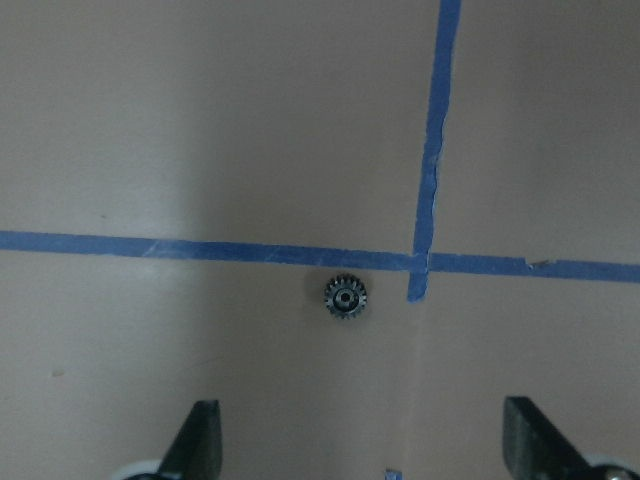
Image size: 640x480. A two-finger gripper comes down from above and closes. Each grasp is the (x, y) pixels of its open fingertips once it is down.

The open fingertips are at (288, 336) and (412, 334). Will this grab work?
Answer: No

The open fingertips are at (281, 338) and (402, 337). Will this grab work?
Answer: No

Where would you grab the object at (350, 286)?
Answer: [[303, 301], [385, 289]]

